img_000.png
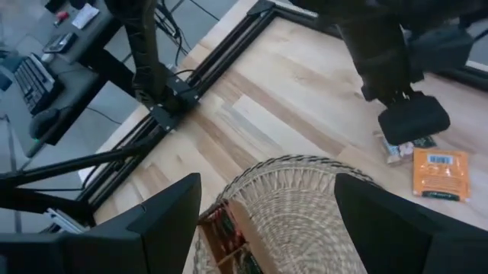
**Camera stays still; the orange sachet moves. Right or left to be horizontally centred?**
left

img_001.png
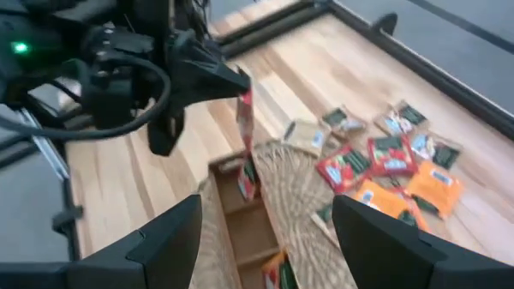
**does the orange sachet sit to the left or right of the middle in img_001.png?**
right

